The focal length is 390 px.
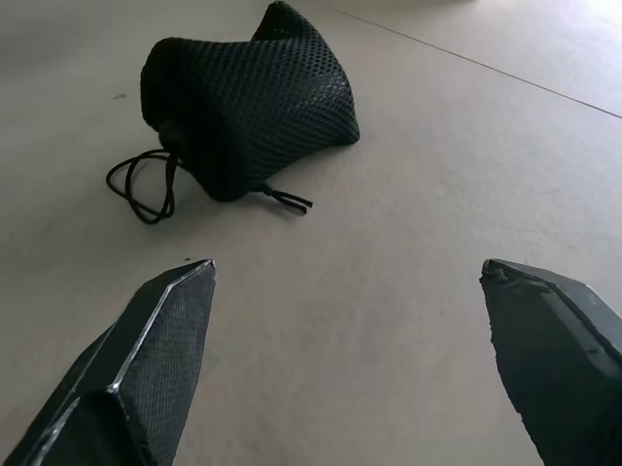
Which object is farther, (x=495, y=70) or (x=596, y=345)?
(x=495, y=70)

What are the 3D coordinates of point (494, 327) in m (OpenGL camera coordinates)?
(0.046, -0.023, -0.093)

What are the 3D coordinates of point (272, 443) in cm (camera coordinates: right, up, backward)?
(-1.1, -7.2, -12.9)

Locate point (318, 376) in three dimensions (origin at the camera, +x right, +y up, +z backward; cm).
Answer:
(0.5, -5.4, -14.4)

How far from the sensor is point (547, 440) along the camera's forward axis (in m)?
0.070

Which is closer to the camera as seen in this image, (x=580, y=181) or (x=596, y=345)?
(x=596, y=345)

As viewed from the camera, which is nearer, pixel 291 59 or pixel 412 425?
pixel 412 425

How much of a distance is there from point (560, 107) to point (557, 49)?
9.2cm

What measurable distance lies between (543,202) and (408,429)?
14.9cm

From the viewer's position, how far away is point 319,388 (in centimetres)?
14.1

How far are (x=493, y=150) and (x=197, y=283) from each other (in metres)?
0.211

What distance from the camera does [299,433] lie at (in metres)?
0.131

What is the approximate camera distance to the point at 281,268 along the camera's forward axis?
0.573ft

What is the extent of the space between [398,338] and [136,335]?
0.377ft

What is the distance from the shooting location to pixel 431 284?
172 millimetres

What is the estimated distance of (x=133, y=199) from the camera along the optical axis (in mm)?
195

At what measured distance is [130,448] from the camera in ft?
0.196

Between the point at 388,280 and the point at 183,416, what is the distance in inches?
4.57

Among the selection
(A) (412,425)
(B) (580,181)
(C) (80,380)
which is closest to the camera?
(C) (80,380)

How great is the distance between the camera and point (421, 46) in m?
0.313

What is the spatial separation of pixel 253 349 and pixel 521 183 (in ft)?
0.577

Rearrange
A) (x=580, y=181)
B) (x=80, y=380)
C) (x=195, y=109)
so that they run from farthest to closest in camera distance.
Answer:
(x=580, y=181) → (x=195, y=109) → (x=80, y=380)

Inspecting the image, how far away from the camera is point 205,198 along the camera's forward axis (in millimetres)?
199
